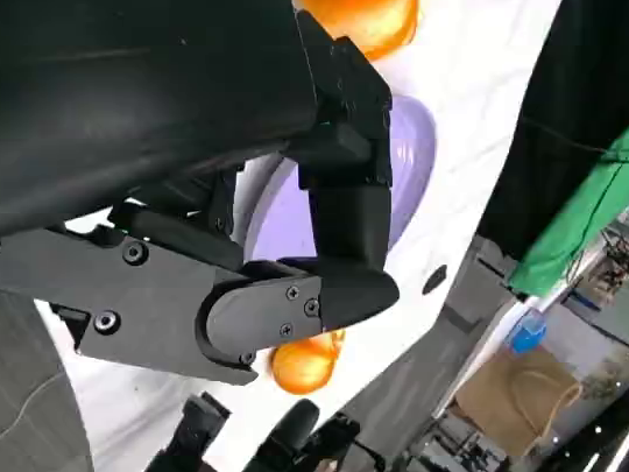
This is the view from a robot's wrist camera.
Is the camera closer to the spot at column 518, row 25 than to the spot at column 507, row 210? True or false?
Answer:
True
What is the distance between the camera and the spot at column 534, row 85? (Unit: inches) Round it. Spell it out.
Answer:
Twenty-eight inches
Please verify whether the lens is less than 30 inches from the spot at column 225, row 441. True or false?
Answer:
True
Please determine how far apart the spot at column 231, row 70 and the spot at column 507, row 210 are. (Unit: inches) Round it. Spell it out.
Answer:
Thirty-five inches
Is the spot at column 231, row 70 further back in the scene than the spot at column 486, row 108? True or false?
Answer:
False
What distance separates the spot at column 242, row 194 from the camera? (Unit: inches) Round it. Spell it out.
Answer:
Twelve inches
